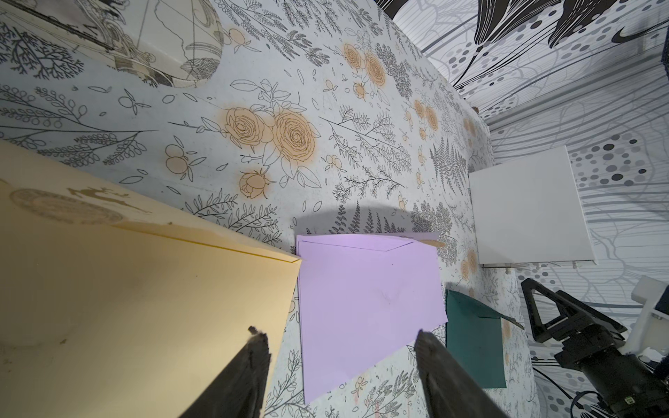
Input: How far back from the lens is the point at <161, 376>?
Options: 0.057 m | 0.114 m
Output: 0.114 m
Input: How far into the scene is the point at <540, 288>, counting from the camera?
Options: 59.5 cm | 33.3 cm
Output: 33.3 cm
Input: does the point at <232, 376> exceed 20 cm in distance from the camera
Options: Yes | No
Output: No
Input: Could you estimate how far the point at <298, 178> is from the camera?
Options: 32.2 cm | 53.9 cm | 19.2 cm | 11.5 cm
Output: 19.2 cm
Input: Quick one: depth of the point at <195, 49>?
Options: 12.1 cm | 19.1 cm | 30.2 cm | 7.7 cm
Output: 12.1 cm
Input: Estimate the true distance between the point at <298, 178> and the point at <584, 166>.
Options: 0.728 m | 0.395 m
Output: 0.728 m
